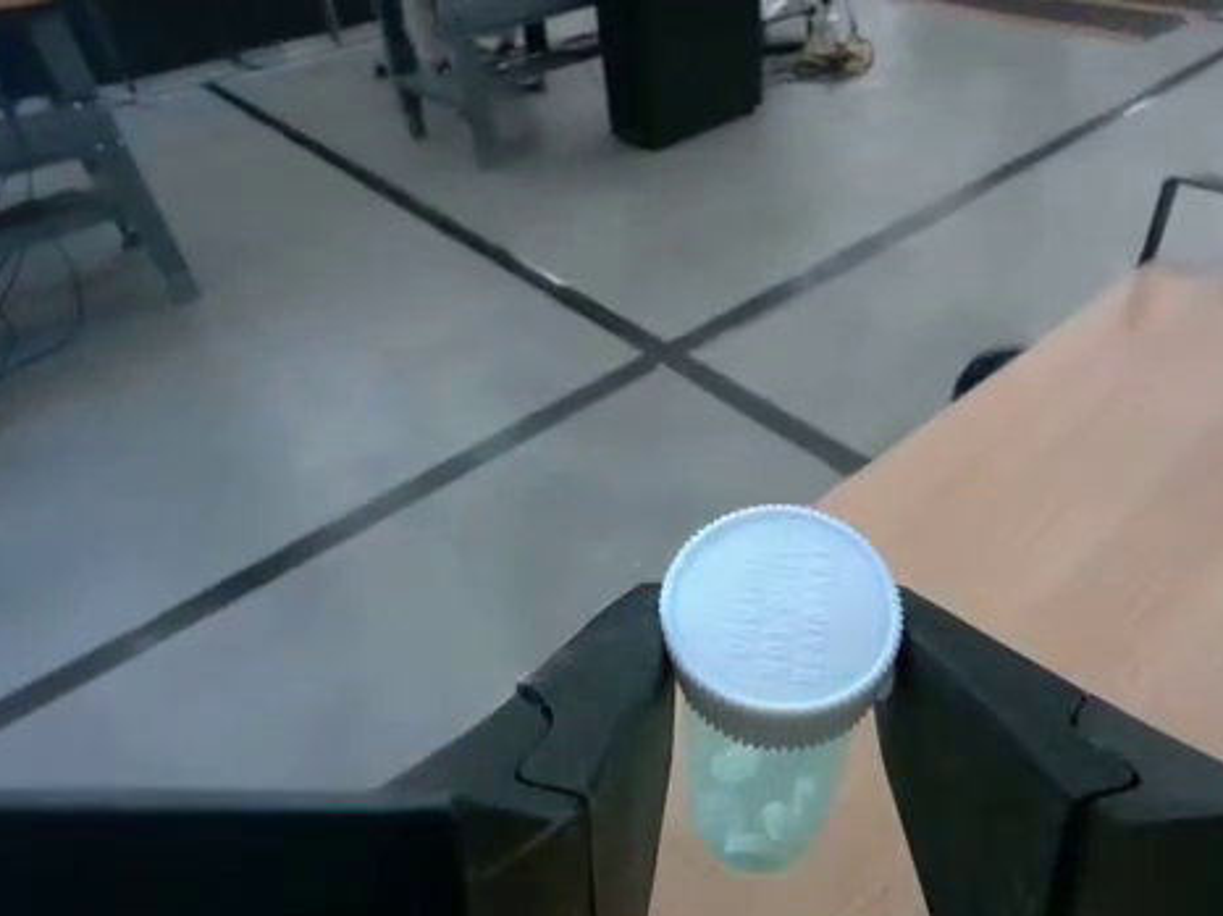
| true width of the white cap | 2.5cm |
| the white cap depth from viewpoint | 9.0cm |
